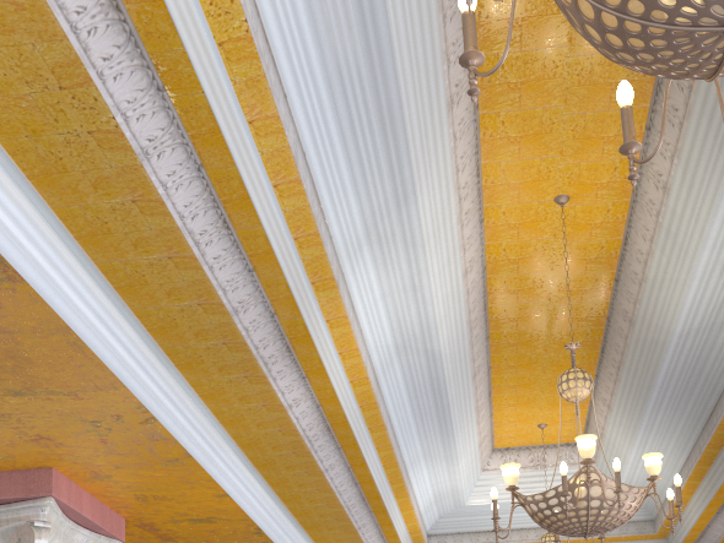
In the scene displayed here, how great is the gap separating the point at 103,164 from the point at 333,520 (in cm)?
512

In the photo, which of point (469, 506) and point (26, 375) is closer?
point (26, 375)

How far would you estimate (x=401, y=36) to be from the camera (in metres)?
4.78

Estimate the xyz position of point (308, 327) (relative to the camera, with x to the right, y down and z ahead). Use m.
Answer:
(-0.28, 0.29, 5.71)

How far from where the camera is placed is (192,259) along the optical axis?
4836 mm

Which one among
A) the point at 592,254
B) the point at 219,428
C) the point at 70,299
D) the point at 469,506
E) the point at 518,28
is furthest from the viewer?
the point at 469,506

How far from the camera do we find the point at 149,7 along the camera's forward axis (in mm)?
3699

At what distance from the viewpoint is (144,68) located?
391cm

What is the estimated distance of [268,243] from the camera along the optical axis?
4939mm

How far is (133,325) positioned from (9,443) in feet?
2.72

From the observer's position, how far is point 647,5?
2216 millimetres

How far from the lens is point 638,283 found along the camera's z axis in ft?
23.8

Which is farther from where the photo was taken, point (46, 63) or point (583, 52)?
point (583, 52)

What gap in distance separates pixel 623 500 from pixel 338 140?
2333 mm

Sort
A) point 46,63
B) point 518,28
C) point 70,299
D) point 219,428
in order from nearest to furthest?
point 46,63 < point 70,299 < point 518,28 < point 219,428

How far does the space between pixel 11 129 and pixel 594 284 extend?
4.63m

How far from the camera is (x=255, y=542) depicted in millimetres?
7084

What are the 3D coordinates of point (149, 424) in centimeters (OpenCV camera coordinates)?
(-100, 70, 502)

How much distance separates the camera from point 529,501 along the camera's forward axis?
573 centimetres

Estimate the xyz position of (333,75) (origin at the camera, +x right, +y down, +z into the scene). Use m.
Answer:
(-0.11, -0.77, 4.85)

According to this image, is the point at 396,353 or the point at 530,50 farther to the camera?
the point at 396,353

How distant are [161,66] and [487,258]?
3.72 meters

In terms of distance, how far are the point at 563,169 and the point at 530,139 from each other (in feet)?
1.22
